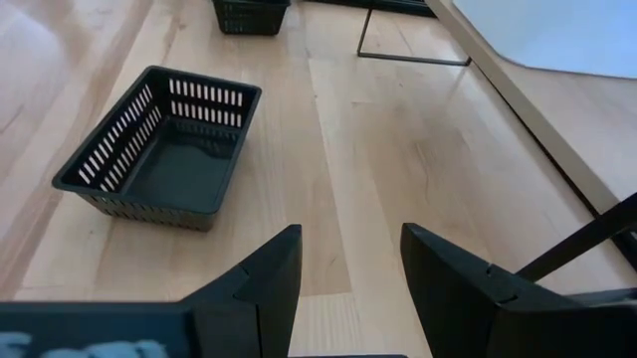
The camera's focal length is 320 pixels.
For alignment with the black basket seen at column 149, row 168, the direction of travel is left.
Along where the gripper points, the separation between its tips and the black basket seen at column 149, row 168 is nineteen centimetres.
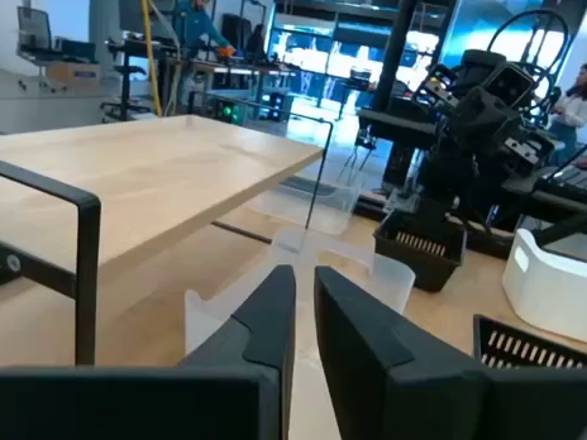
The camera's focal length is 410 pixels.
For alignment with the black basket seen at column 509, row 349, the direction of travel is right.
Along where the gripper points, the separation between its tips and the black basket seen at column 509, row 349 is twenty-two centimetres.
